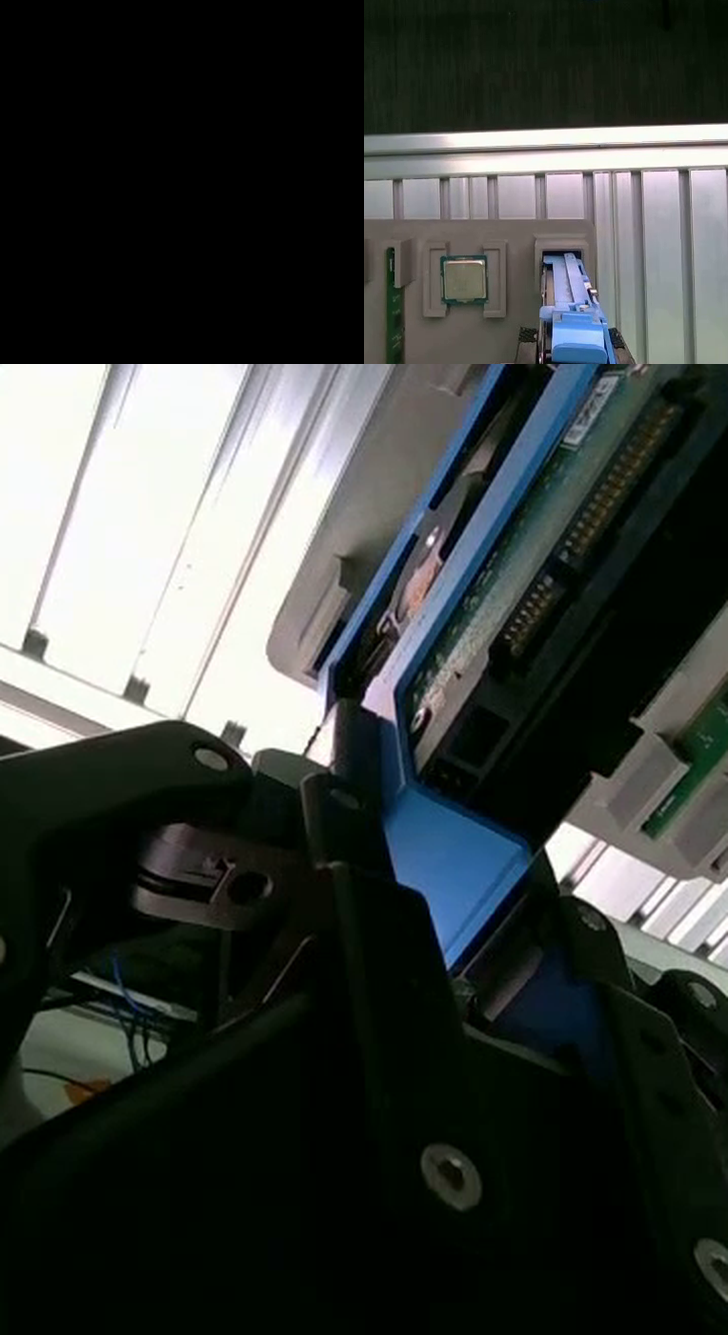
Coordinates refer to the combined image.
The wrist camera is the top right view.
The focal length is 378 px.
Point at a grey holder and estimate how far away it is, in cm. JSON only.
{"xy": [509, 331], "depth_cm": 30.1}
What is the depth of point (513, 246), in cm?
30.3
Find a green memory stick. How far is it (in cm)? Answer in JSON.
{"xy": [392, 321], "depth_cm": 28.4}
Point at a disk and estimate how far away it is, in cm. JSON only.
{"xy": [571, 316], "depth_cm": 14.1}
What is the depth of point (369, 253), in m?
0.302
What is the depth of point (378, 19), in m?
1.135
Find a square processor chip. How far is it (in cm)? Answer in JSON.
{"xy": [463, 280], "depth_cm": 29.1}
